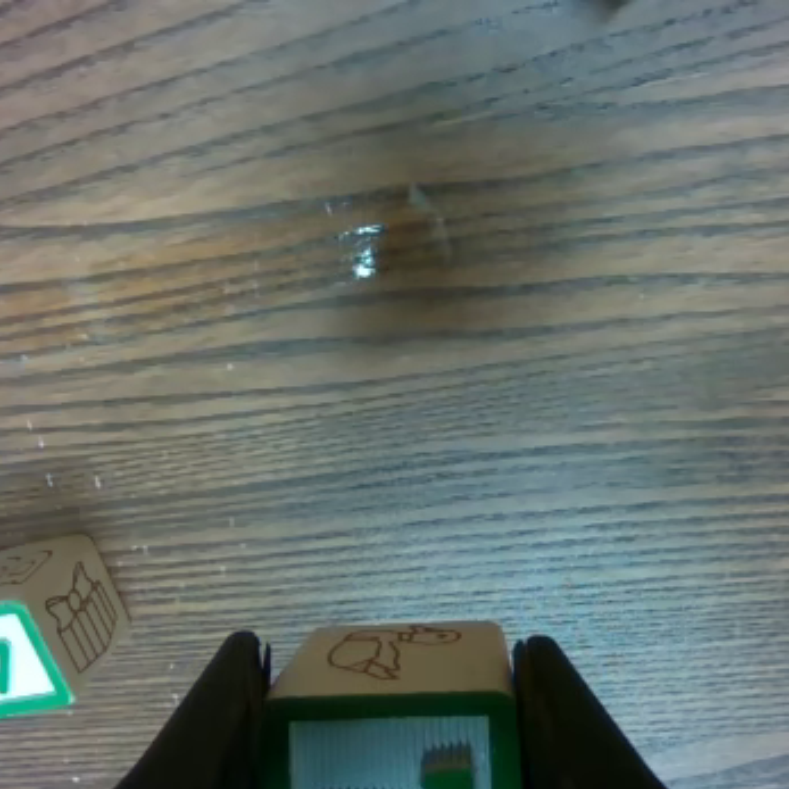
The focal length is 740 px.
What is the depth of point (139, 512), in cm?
18.8
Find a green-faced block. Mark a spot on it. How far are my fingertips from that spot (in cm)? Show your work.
Where the fingertips would meet: pixel (417, 677), depth ≈ 9.5 cm
Green-faced block: pixel (389, 726), depth ≈ 7.6 cm
Ahead = object depth - fingertip depth = 7.6 - 9.5 = -1.9 cm
Right of the fingertips ≈ -0.3 cm
Down from the fingertips ≈ -0.2 cm
Total distance = √(ahead² + right² + down²) = √((-1.9)² + (-0.3)² + (-0.2)²) = 1.9 cm
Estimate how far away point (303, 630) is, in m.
0.196
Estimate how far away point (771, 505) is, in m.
0.172
